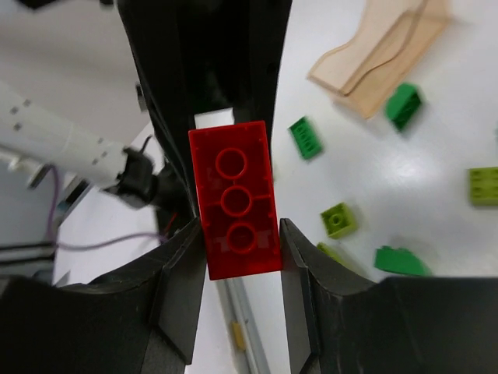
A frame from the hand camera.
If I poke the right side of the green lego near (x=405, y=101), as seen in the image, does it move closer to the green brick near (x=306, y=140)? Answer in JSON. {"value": "yes"}
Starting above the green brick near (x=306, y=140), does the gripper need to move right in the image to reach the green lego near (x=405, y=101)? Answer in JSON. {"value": "yes"}
